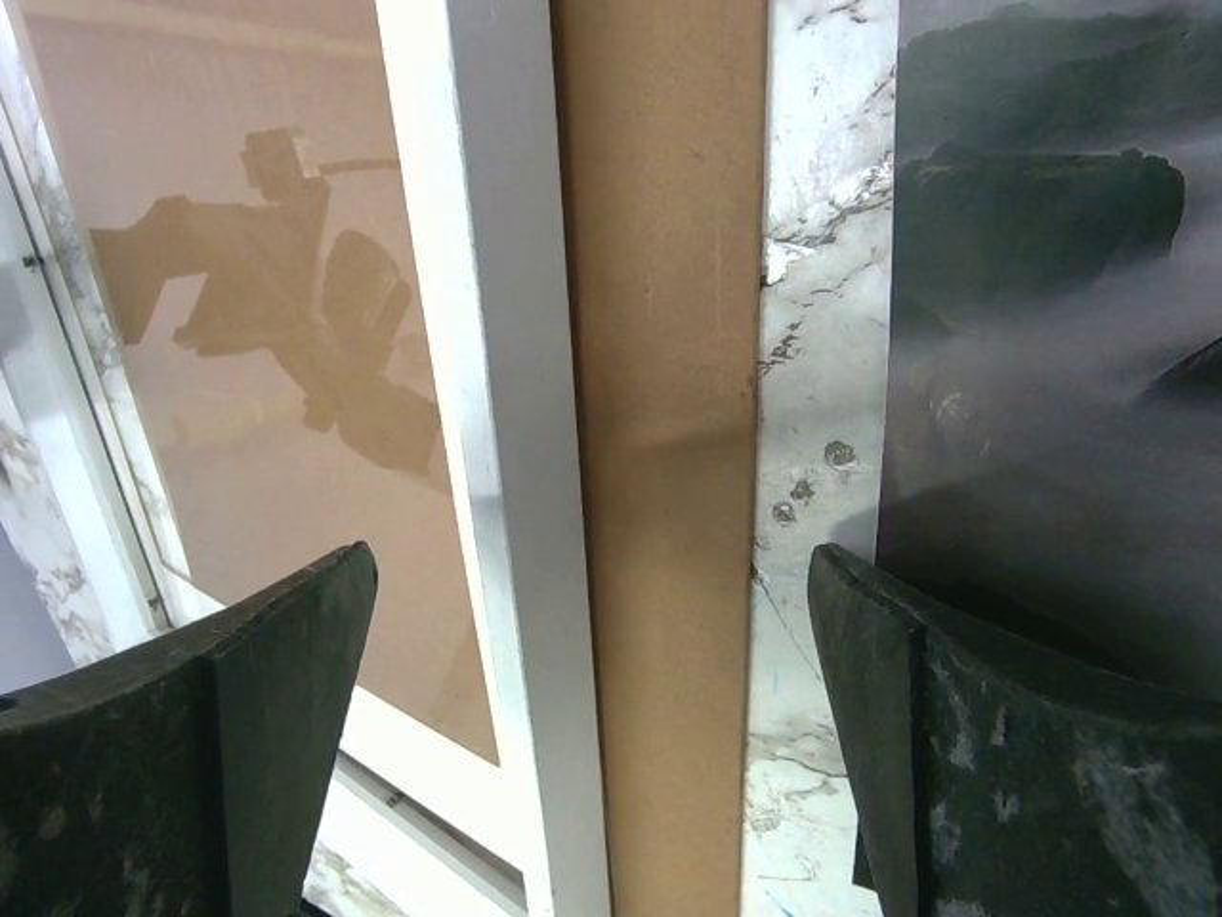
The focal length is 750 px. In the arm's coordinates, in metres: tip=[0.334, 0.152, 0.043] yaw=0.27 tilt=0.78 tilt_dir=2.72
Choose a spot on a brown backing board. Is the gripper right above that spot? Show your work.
Brown backing board: at (659, 77)
Where the gripper would land: (664, 512)
Gap right in the picture ≈ 0.002 m
Gap up in the picture ≈ 0.088 m
Picture right, in the arm's axes = (cos(yaw), sin(yaw)) = (cos(0.27), sin(0.27)) = (0.964, 0.267)
Picture up, in the arm's axes = (-sin(yaw), cos(yaw)) = (-0.267, 0.964)
Move = gap right × picture right + gap up × picture up = 0.002 × (0.964, 0.267) + 0.088 × (-0.267, 0.964) = (-0.022, 0.085) m
Target = tip + move = (0.334, 0.152) + (-0.022, 0.085) = (0.312, 0.237) m
Length of the move = √((-0.022)² + 0.085²) = 0.088 m
Lined up (within 0.02 m)? 0.088 ≥ 0.02, so no
